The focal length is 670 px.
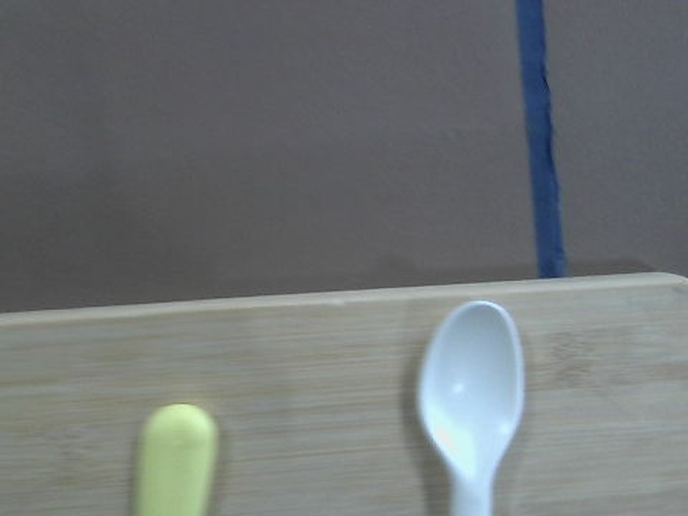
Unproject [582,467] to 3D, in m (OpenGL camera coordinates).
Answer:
(0.078, -0.069, -0.225)

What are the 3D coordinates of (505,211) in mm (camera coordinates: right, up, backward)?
(56, 16, -237)

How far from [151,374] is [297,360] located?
0.047m

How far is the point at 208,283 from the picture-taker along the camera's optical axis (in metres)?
0.226

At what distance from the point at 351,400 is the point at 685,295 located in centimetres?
11.5

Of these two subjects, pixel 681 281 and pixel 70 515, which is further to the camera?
pixel 681 281

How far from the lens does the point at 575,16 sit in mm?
237

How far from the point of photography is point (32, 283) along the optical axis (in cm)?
21.8

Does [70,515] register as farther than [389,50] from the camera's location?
No

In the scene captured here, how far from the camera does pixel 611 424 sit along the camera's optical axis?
225 millimetres

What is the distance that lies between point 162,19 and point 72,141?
51 mm

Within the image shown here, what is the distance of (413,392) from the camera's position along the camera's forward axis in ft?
0.720

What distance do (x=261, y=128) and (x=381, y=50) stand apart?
0.162ft

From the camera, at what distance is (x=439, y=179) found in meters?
0.234

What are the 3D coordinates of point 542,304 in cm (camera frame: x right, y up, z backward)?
(6.4, -1.5, -22.1)

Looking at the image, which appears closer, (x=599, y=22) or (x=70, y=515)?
(x=70, y=515)

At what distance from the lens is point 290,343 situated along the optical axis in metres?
0.214

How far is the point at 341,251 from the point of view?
23.1cm

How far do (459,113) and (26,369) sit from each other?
0.166 meters

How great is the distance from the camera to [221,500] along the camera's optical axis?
213 millimetres
